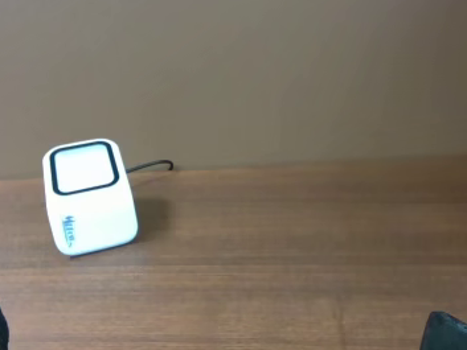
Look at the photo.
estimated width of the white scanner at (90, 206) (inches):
3
